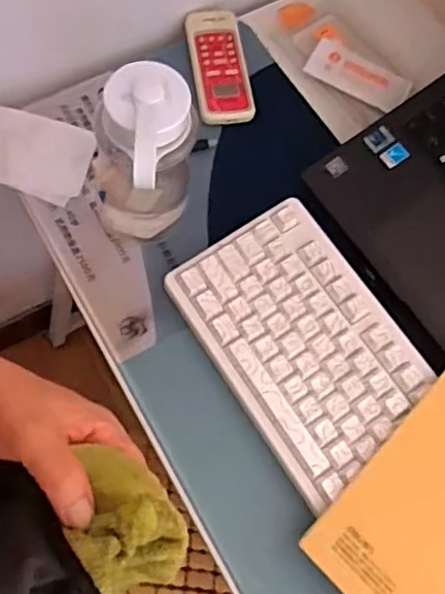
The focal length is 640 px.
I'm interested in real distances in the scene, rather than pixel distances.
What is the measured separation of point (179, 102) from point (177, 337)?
21.4 centimetres

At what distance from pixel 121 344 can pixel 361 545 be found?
0.236 meters

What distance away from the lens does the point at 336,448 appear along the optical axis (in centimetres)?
52.4

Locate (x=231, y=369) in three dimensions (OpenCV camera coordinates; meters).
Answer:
(0.006, 0.056, 0.535)

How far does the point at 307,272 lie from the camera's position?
0.561m

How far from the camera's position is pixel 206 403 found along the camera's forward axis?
1.806 ft

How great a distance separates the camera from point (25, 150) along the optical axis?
591 mm

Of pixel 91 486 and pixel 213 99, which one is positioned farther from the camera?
pixel 213 99

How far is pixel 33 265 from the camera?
972 mm

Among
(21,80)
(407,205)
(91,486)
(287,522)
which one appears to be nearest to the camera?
(91,486)

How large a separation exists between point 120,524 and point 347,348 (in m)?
0.270

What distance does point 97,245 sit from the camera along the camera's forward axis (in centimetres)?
57.9

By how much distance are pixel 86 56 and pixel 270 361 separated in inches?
15.28

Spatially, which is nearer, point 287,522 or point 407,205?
point 287,522

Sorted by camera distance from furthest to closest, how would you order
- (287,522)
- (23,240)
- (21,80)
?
(23,240), (21,80), (287,522)

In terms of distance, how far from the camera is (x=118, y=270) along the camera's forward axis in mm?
572

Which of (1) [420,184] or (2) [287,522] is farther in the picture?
(1) [420,184]

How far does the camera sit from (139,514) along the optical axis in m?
0.335

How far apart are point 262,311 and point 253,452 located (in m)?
0.112

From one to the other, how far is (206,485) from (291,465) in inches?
2.86

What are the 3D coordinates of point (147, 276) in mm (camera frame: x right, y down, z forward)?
(-67, -19, 571)

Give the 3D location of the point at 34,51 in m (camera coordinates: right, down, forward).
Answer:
(-0.196, -0.256, 0.631)

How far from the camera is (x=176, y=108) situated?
42.0 cm
